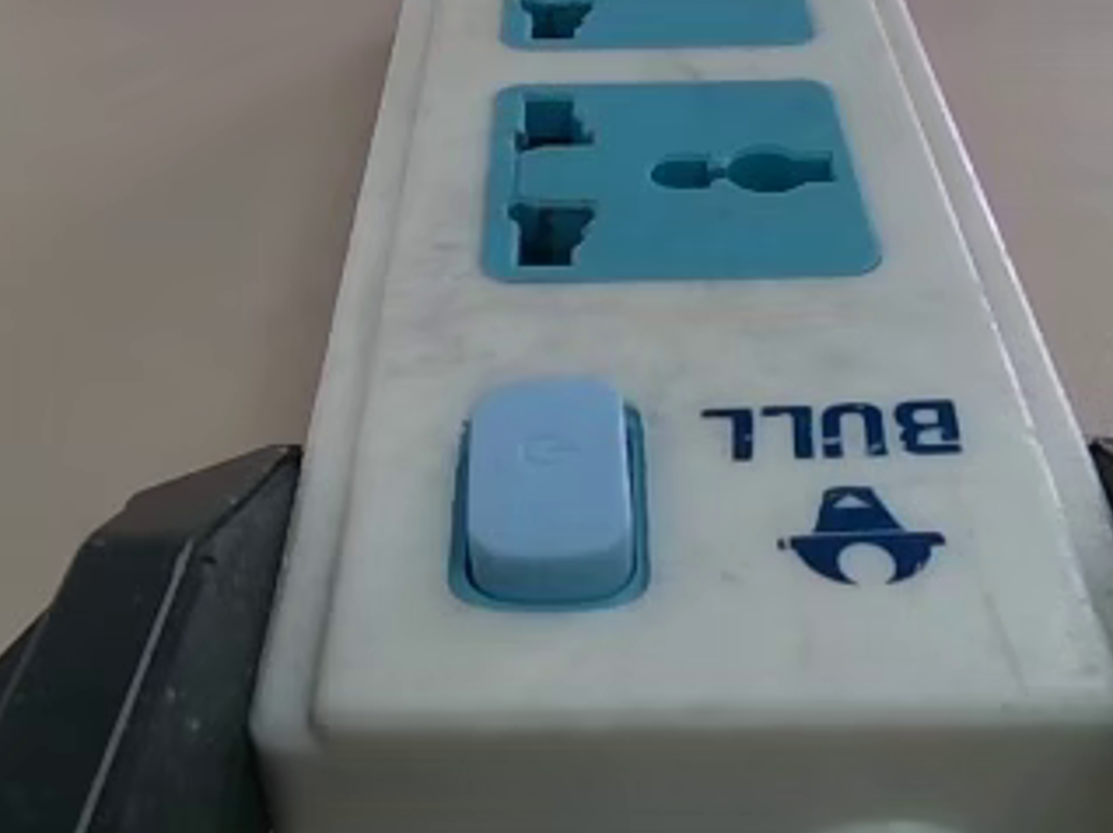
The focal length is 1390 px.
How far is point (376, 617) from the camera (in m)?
0.085
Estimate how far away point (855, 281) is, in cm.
11.0
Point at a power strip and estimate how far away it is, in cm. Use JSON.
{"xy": [712, 614], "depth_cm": 8.5}
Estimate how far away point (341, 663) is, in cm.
8.2
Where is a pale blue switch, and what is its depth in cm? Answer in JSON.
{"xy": [547, 512], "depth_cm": 8.7}
